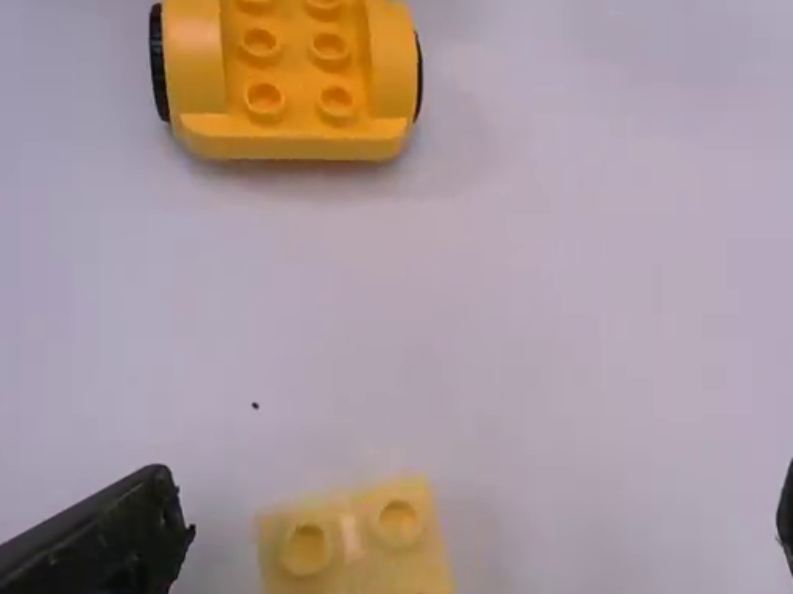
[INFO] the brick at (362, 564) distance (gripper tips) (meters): 0.032
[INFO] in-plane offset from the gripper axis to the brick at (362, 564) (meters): 0.021 left / 0.023 down
